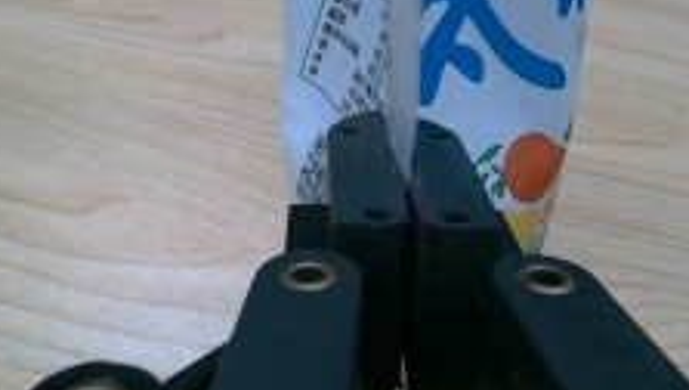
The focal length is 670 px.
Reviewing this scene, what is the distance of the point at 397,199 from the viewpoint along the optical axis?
0.277 feet

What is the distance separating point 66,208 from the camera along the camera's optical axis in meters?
0.216

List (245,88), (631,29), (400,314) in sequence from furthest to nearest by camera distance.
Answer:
(631,29), (245,88), (400,314)

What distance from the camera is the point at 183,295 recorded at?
195mm

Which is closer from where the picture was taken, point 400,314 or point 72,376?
point 72,376

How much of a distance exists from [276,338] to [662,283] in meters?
0.172

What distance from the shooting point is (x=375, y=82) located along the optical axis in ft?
0.417

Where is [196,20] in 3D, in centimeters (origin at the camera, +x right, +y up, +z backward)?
(-6.6, 7.7, -29.1)

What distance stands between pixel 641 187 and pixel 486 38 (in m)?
0.149

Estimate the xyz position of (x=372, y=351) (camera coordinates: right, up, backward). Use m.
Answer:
(0.003, -0.019, -0.082)

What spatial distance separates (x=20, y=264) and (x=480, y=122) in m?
0.152

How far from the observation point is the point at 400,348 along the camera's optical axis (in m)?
0.085

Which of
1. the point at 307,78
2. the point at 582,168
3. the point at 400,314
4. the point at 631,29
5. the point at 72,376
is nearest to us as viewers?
the point at 72,376

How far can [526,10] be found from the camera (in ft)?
0.331

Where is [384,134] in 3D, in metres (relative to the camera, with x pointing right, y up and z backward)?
(0.006, 0.009, -0.104)

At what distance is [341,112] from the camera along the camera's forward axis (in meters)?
0.140

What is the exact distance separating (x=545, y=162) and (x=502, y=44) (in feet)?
0.091

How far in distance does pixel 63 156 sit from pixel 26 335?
0.233ft

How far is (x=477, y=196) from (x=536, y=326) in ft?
0.070

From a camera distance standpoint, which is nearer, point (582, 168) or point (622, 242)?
point (622, 242)

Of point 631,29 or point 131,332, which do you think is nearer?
point 131,332

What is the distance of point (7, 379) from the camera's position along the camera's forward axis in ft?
0.579

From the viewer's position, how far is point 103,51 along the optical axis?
0.901 feet
